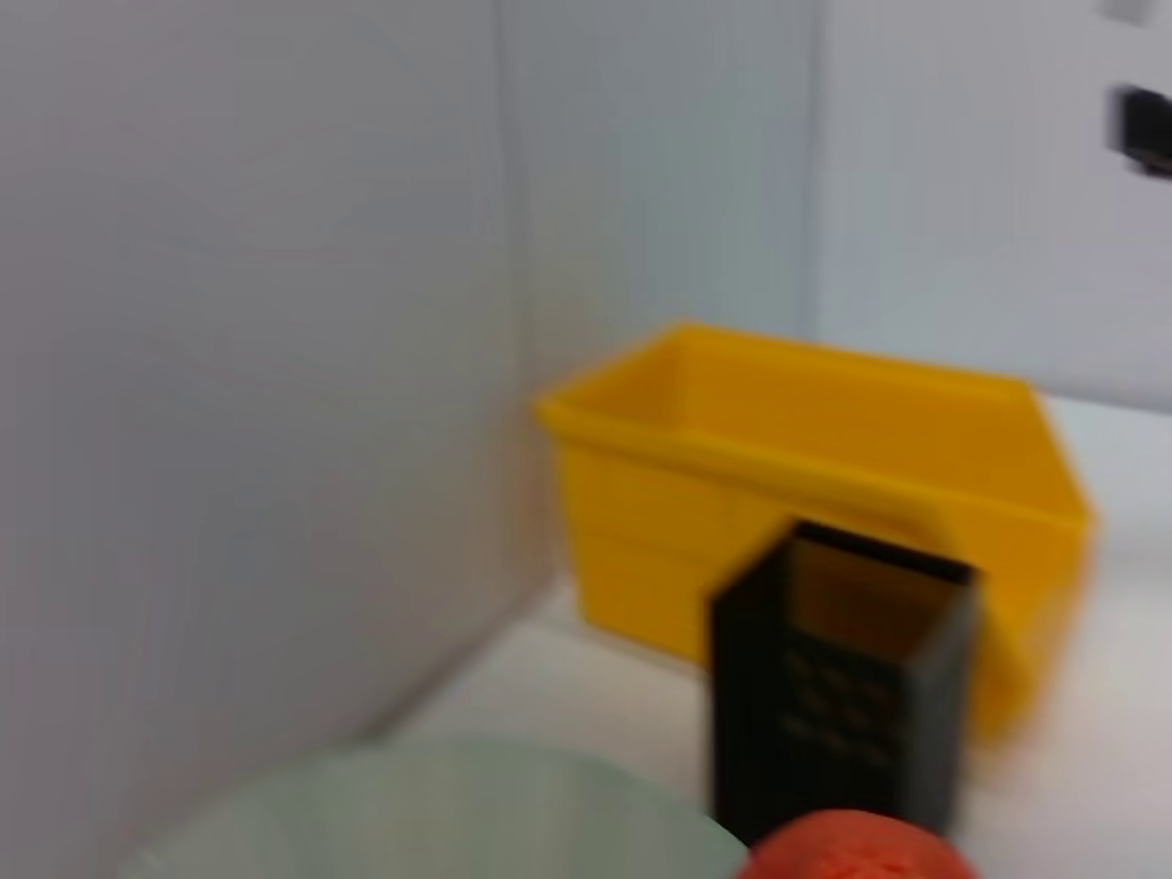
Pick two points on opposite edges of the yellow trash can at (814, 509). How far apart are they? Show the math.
True span ~ 23.5 cm
Endpoints: (557, 444), (1079, 577)
Span in the image = sqrt((1079 - 557)**2 + (577 - 444)**2) = 539 px
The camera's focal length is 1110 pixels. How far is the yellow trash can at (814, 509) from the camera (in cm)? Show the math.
Distance from the camera = focal length * true span / span in the image = 1110 * 23.5 / 539 = 48.4 cm
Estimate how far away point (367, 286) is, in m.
0.432
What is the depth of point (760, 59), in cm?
70.9
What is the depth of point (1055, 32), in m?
0.731
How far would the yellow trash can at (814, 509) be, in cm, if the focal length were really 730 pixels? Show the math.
Distance from the camera = focal length * true span / span in the image = 730 * 23.5 / 539 = 31.8 cm
